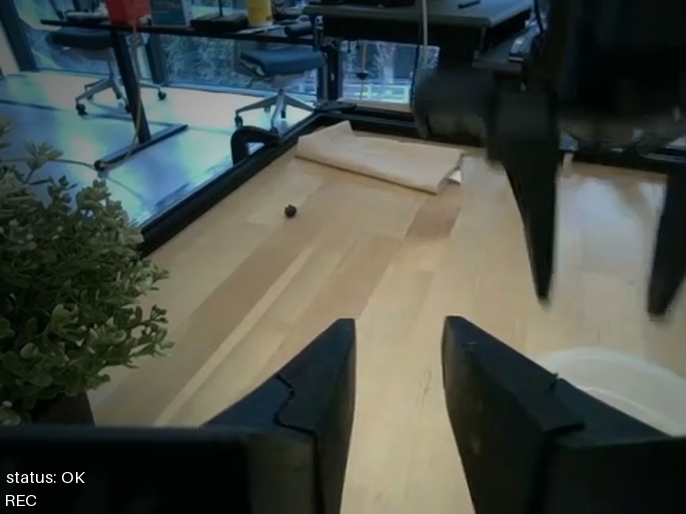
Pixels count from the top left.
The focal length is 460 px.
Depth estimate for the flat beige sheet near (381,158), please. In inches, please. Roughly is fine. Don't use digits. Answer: twenty-eight inches
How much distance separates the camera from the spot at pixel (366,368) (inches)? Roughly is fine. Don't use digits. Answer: fourteen inches
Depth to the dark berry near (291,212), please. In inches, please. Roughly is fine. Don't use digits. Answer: twenty-three inches
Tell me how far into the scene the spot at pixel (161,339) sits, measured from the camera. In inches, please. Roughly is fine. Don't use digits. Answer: nine inches
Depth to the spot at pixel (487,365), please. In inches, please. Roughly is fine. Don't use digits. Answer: three inches
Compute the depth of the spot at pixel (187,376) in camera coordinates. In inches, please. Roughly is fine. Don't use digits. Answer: fourteen inches
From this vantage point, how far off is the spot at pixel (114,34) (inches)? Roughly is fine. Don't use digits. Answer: one hundred twenty-one inches
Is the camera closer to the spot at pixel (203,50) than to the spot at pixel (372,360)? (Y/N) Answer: N
